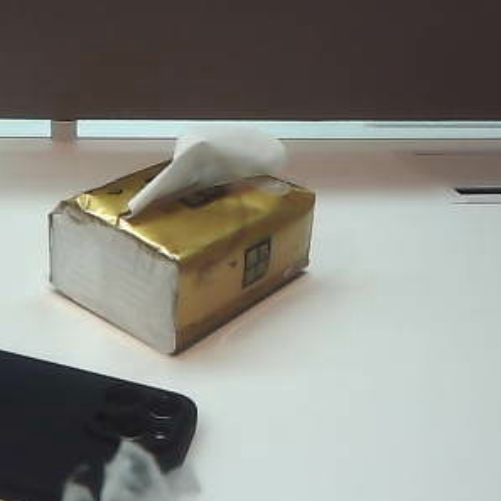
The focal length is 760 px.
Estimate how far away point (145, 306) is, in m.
0.405
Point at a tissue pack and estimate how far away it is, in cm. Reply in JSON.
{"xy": [183, 253], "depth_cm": 38.9}
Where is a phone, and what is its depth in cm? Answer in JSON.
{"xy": [0, 417], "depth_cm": 34.2}
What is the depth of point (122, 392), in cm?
35.9
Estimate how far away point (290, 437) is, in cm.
35.6
